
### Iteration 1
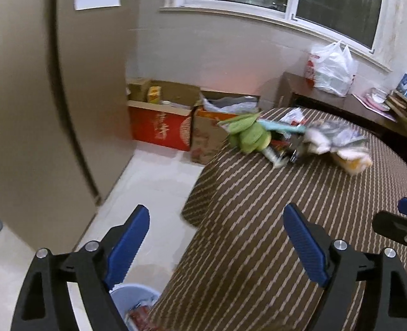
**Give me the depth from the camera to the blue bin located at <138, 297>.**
23.2 inches

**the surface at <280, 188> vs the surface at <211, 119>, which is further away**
The surface at <211, 119>

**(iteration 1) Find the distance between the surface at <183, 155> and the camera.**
52.9 inches


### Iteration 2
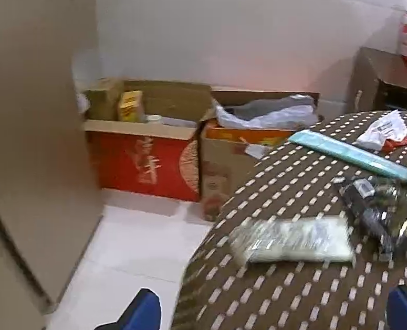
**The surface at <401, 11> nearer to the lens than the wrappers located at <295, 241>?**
Nope

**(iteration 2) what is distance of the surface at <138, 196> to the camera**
52.3 inches

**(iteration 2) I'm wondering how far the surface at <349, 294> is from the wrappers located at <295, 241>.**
1.7 inches

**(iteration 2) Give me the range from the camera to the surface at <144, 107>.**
53.2 inches

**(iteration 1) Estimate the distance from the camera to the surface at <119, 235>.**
3.2 inches

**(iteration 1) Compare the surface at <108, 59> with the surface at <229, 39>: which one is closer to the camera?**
The surface at <108, 59>

